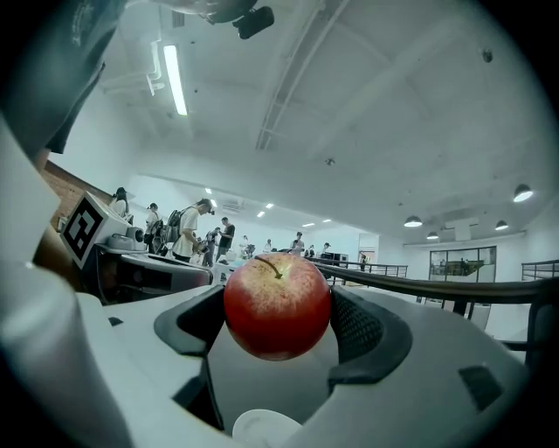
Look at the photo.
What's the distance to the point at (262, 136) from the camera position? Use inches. Maybe 104.5 inches.
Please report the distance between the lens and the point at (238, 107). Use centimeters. Approximately 196.5 centimeters.
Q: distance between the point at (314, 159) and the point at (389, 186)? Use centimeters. Approximately 240.7 centimeters.
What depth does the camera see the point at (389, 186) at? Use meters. 3.130 meters.
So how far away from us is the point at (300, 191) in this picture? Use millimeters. The point at (300, 191) sits about 3327 millimeters away.
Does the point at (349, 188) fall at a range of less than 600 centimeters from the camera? Yes
